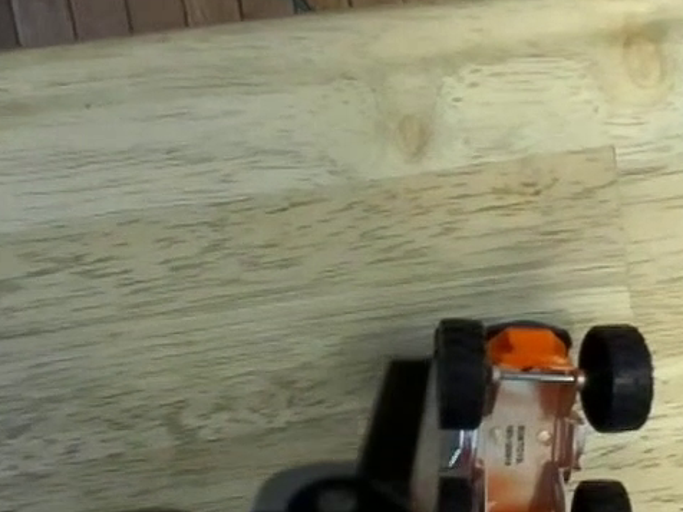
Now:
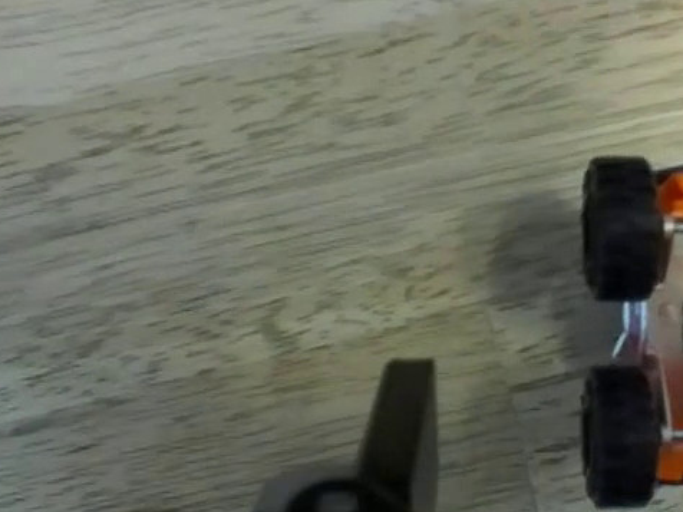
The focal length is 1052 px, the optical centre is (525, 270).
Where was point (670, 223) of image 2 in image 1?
[497, 372]
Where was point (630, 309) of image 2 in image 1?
[464, 434]
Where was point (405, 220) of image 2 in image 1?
[293, 343]
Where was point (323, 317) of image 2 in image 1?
[218, 416]
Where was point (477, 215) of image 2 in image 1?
[351, 343]
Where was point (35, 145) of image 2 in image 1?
out of view
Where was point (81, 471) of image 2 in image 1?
out of view
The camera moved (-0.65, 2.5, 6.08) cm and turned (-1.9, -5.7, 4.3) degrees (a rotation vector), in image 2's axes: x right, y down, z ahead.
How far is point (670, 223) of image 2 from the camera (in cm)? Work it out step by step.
Match in image 1: (497, 372)
Lens distortion: small
Corrected for the turn = (497, 372) rotated by (1.9, 5.7, -4.3) degrees = (608, 335)
Disparity in y = 335 - 223 = 112 px
Pixels from centre = 335 - 270 = 65 px
Depth = (focal length * move down - pixels from centre * move ahead) / disparity = (1052 * 2.5 - 65 * 6.08) / 112 = (2630 - 395.2) / 112 = 2234.8 / 112 = 20.0 cm
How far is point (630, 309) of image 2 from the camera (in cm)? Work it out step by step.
Match in image 1: (464, 434)
Lens distortion: small
Corrected for the turn = (464, 434) rotated by (1.9, 5.7, -4.3) degrees = (580, 399)
Disparity in y = 399 - 309 = 90 px
Pixels from centre = 399 - 270 = 129 px
Depth = (focal length * move down - pixels from centre * move ahead) / disparity = (1052 * 2.5 - 129 * 6.08) / 90 = (2630 - 784.32) / 90 = 1845.68 / 90 = 20.5 cm
